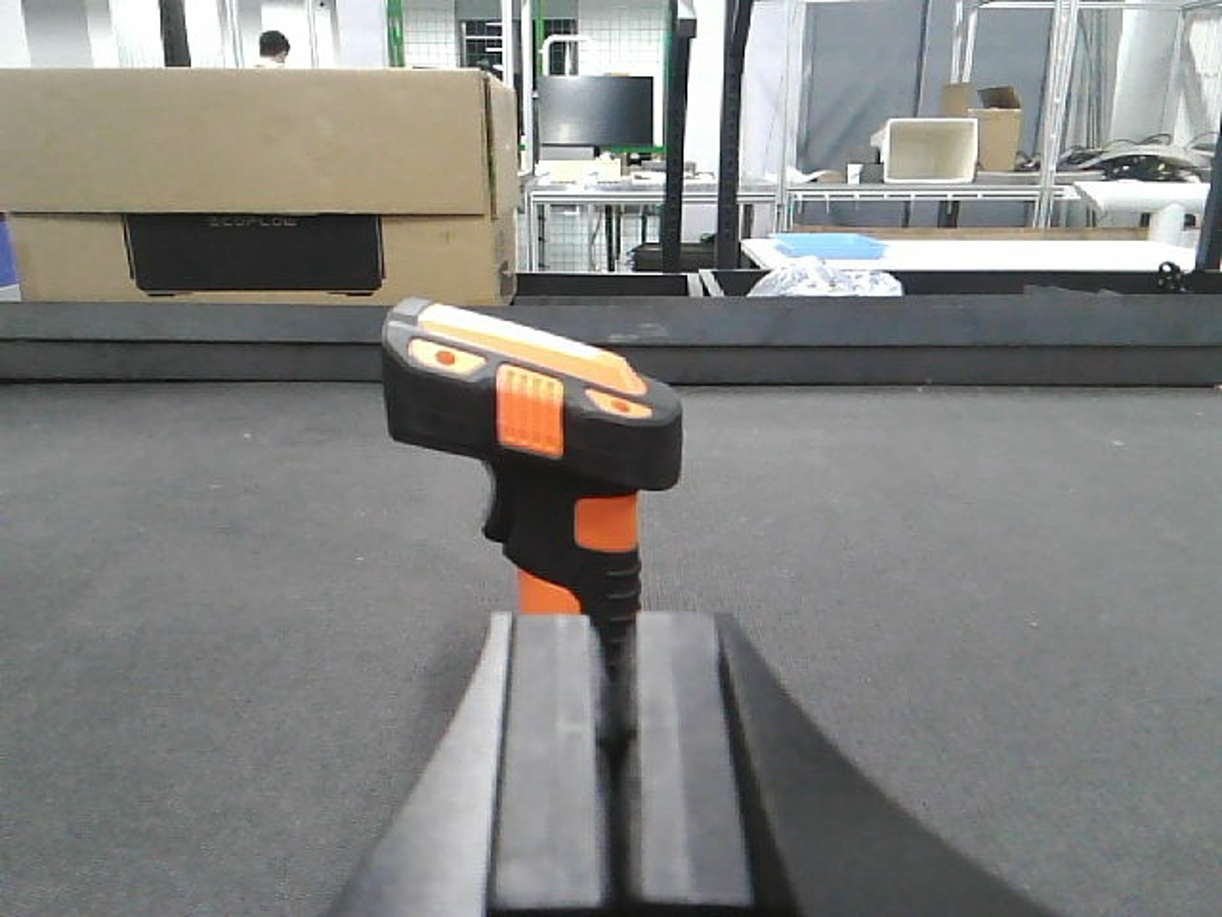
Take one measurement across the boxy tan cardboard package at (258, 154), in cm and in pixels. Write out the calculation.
True size: about 21.6 cm
Edge pixels: (257, 300), (259, 71)
Apparent size = sqrt((259 - 257)^2 + (300 - 71)^2) = 229 px
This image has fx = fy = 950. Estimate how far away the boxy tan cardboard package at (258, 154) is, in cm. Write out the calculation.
Distance from the camera = focal length * true size / apparent size = 950 * 21.6 / 229 = 89.6 cm
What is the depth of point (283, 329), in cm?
92.8
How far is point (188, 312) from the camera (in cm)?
92.4
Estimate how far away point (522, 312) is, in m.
0.924
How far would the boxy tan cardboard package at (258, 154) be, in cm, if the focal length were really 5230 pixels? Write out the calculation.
Distance from the camera = focal length * true size / apparent size = 5230 * 21.6 / 229 = 493.3 cm
